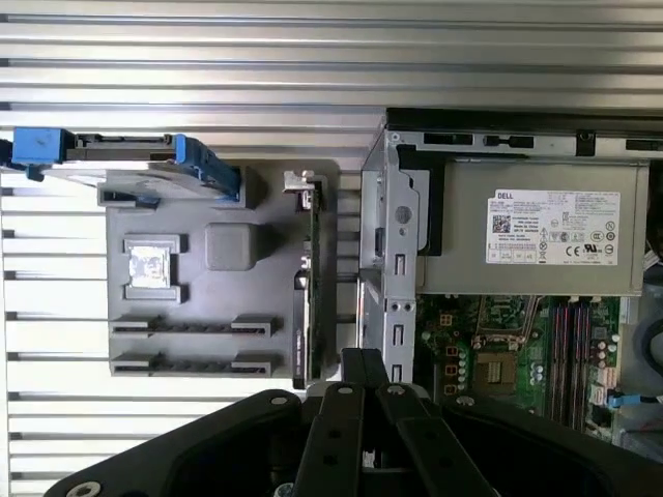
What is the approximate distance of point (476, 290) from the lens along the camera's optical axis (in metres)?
0.24

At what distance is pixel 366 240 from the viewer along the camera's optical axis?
37.5cm

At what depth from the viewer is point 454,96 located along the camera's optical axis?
381 millimetres

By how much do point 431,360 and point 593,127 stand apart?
0.773ft

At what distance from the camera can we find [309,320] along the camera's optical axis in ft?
1.02

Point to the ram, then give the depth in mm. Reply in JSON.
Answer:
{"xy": [560, 360], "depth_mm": 380}

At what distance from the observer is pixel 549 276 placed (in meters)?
0.24

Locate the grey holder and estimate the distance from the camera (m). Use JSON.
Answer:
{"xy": [233, 304], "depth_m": 0.381}

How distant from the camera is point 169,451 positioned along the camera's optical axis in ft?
0.29

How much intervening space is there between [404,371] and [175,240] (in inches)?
9.66

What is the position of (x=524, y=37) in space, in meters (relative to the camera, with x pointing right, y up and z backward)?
(0.180, 0.201, -0.378)

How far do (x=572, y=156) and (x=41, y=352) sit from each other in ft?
1.54

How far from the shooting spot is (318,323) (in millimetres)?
349

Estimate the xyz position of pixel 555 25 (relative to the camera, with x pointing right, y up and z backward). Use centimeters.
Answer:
(20.9, 21.3, -37.8)

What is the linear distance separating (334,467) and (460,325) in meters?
0.32

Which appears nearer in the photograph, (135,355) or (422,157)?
(422,157)

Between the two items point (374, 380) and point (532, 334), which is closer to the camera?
point (374, 380)

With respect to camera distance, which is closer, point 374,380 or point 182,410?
point 374,380

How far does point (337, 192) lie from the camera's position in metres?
0.39
